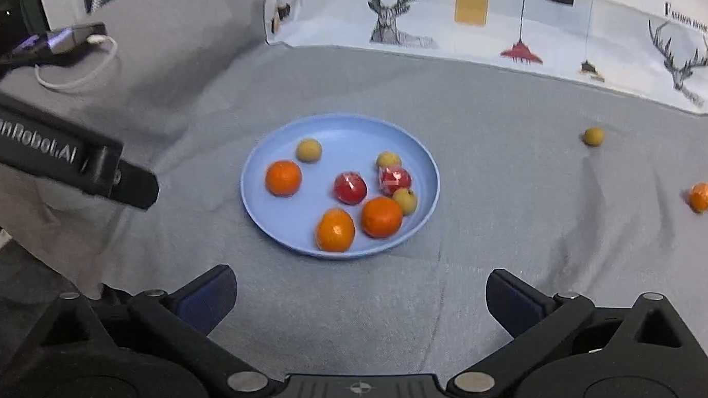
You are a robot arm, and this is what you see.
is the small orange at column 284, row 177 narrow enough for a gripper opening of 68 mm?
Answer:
yes
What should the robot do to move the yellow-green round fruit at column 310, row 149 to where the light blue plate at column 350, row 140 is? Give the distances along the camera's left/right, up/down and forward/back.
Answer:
right: 42 mm / up: 13 mm / forward: 30 mm
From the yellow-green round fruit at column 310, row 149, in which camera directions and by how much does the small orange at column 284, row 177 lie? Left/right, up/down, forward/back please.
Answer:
left: 20 mm / down: 30 mm / back: 39 mm
